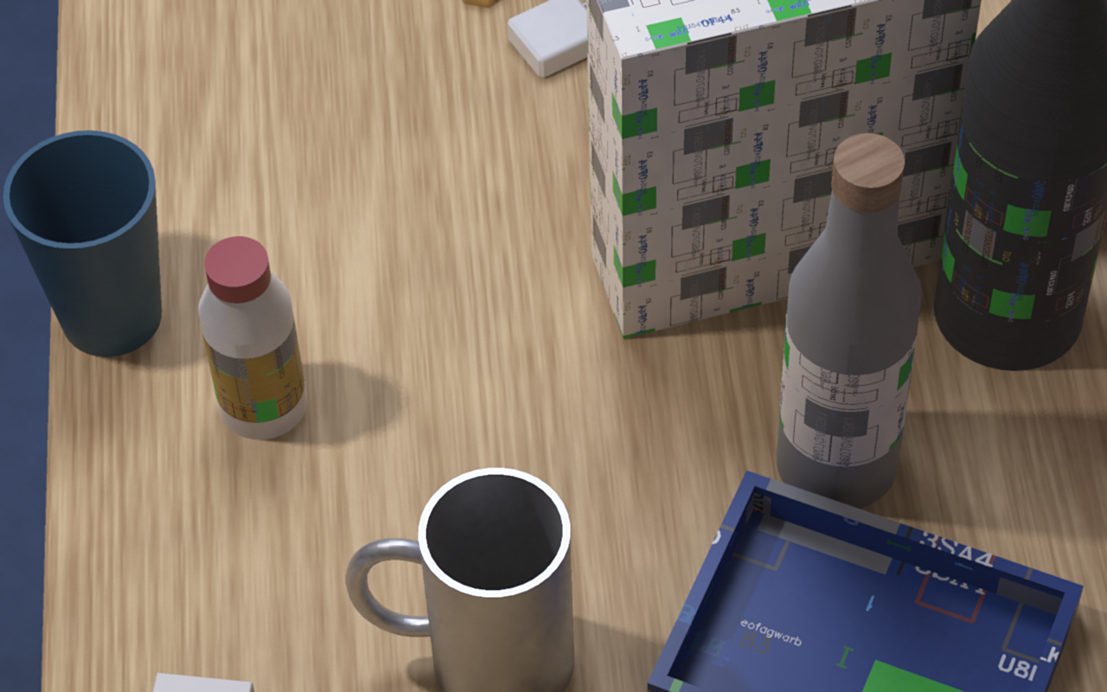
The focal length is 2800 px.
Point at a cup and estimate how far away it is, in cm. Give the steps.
Position in the image: (86, 207)
Edges: (76, 131), (87, 353)
Apparent size = sqrt((87 - 76)^2 + (353 - 131)^2) = 222 px
Physical size: about 11.7 cm
Depth = focal length * physical size / apparent size = 2800 * 11.7 / 222 = 147.6 cm
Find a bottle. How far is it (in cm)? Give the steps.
Position in the image: (251, 342)
Edges: (205, 346), (295, 328)
Apparent size = sqrt((295 - 205)^2 + (346 - 328)^2) = 92 px
Physical size: about 4.4 cm
Depth = focal length * physical size / apparent size = 2800 * 4.4 / 92 = 133.9 cm
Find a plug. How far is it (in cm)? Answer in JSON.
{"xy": [551, 35], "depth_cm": 152.5}
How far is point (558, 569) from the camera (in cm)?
121.6
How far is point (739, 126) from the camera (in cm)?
131.3
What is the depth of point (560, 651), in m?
1.273
